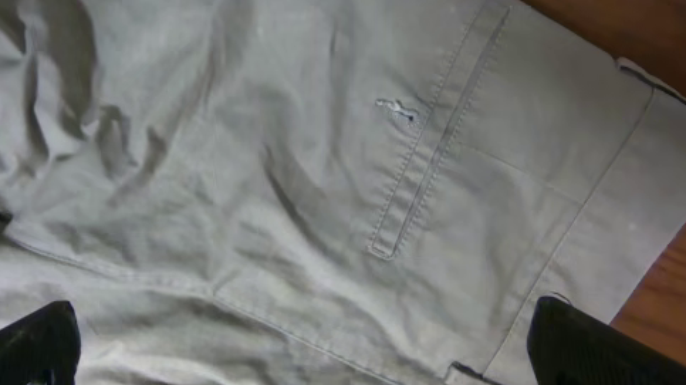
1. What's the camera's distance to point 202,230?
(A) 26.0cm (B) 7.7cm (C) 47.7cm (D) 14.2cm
(A) 26.0cm
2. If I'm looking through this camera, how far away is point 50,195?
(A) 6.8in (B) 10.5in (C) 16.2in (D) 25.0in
(B) 10.5in
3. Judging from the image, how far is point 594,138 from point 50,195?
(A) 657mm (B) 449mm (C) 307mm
(C) 307mm
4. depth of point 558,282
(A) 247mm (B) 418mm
(A) 247mm
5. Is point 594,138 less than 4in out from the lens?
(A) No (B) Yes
(A) No
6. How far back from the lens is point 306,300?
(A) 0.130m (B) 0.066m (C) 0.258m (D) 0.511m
(C) 0.258m
